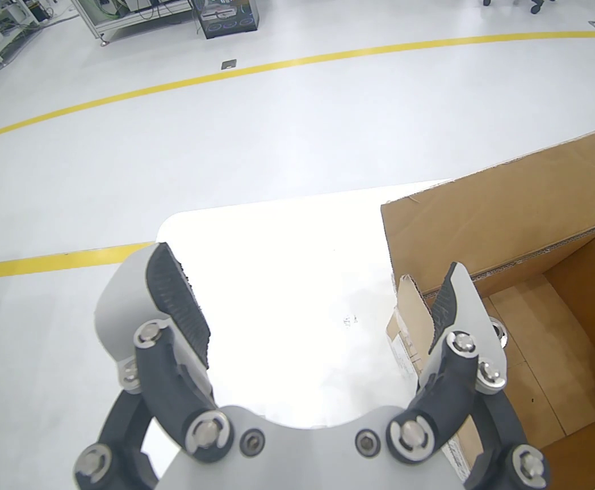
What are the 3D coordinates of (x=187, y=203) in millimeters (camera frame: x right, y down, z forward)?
(-583, -217, 1466)

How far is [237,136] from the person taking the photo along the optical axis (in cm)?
166.2

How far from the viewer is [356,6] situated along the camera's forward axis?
7.573ft

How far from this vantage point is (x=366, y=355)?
0.428m

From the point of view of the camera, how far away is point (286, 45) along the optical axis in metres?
2.114

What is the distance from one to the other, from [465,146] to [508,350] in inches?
52.55

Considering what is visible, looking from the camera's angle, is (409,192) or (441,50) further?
(441,50)

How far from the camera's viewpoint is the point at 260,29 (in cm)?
229.4

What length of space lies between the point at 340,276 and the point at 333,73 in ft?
6.026

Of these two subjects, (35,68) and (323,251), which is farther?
(35,68)

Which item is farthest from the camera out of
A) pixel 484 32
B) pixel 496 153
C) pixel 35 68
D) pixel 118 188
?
pixel 35 68

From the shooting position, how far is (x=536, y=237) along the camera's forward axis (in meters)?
0.303

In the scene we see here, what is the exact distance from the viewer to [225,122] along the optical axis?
1744mm

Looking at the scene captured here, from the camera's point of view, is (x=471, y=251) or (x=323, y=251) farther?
(x=323, y=251)

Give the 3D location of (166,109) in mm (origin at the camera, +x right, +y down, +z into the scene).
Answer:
(-909, -936, 1908)

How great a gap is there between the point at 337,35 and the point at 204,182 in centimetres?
164.5

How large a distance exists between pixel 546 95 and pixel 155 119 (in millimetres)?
2506

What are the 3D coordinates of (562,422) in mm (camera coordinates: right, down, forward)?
(381, 255, 332)

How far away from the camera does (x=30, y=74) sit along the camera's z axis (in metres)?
2.600

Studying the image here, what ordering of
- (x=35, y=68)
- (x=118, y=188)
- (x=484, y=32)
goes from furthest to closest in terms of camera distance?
(x=35, y=68) → (x=484, y=32) → (x=118, y=188)

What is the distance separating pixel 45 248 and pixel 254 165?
4.046 feet

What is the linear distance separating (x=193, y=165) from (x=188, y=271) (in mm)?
1216

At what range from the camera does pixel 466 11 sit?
6.855 feet
